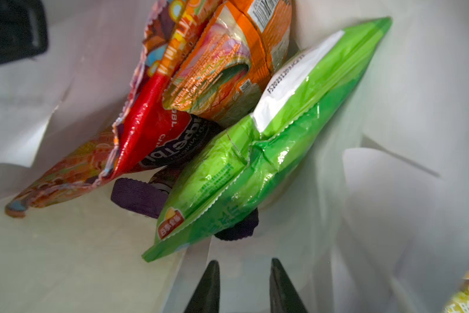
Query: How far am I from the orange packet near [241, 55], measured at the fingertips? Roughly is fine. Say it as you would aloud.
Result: eleven centimetres
